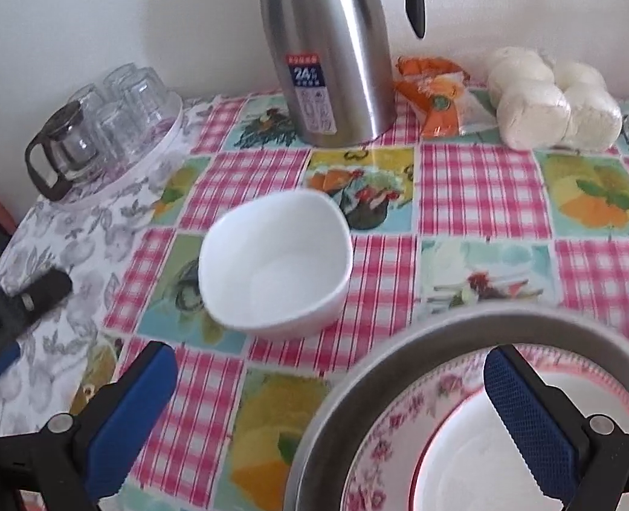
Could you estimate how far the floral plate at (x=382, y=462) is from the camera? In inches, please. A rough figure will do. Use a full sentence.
Along the camera's viewing axis, the floral plate at (x=382, y=462) is 7 inches out.
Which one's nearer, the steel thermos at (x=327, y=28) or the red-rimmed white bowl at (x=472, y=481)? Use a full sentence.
Between the red-rimmed white bowl at (x=472, y=481) and the steel thermos at (x=327, y=28), the nearer to the camera turns out to be the red-rimmed white bowl.
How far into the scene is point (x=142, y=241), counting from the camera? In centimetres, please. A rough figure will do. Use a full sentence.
From the viewpoint of this photo, point (x=142, y=241) is 39 centimetres away.
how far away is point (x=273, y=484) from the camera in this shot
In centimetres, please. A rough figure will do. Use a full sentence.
Relative to the camera, point (x=273, y=484) sits at a depth of 22 centimetres.
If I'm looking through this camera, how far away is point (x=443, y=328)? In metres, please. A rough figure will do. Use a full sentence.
The range from the camera to point (x=443, y=328) is 0.20 metres.
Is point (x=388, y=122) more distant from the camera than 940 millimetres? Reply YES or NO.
NO
